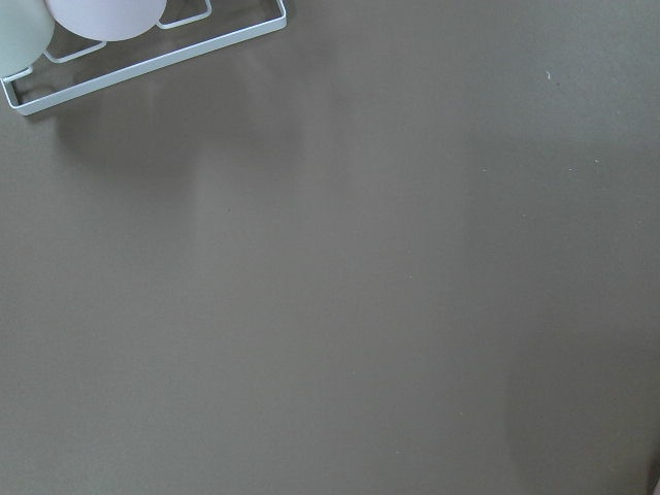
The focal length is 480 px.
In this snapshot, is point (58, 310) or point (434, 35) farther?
point (434, 35)

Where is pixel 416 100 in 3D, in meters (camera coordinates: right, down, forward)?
(0.072, -0.126, 0.404)

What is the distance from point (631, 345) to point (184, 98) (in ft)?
1.374

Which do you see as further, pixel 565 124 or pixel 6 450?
pixel 565 124

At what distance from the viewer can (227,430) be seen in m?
0.363

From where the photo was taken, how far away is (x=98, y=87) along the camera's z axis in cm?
38.4

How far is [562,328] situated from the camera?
390 millimetres

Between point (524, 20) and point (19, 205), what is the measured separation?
448 mm

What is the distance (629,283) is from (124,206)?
0.417 m

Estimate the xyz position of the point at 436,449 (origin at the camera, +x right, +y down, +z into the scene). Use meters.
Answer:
(0.082, 0.154, 0.372)

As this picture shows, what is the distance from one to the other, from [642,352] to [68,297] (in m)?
0.461

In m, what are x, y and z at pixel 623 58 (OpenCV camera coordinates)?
(0.259, -0.170, 0.422)

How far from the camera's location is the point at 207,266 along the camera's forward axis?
0.377 meters

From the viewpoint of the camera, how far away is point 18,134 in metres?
0.378

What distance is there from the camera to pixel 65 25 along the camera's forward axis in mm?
297

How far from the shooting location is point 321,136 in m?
0.395

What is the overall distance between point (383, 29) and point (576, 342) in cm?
30.7

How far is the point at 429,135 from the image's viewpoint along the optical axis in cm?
40.1

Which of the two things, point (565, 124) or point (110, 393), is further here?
point (565, 124)

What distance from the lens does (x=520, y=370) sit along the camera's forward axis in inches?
15.12

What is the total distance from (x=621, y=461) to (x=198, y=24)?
494mm
